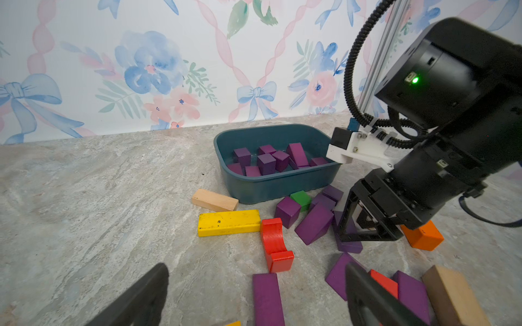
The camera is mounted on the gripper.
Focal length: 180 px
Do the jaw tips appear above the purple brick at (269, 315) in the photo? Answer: Yes.
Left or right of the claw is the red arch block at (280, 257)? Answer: Looks like right.
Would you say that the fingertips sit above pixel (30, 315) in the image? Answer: Yes.
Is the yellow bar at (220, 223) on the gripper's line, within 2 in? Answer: no
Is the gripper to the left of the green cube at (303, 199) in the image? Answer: yes
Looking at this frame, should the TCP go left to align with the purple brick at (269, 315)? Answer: no
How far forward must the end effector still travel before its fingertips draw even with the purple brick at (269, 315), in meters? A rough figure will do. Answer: That'd be 0.04 m.
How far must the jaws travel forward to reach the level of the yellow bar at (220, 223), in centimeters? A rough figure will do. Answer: Close to 14 cm.
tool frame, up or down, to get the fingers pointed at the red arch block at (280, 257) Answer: It's down.
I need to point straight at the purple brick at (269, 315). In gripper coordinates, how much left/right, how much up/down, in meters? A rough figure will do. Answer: Go 0.01 m to the right and 0.12 m down.
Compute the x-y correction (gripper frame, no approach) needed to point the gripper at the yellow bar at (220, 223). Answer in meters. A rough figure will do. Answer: Aligning the claw with the yellow bar at (220, 223) in the gripper frame takes 0.05 m to the left and 0.10 m down.
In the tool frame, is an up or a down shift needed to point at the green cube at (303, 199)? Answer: For pointing at the green cube at (303, 199), the required vertical shift in the gripper's frame is down.
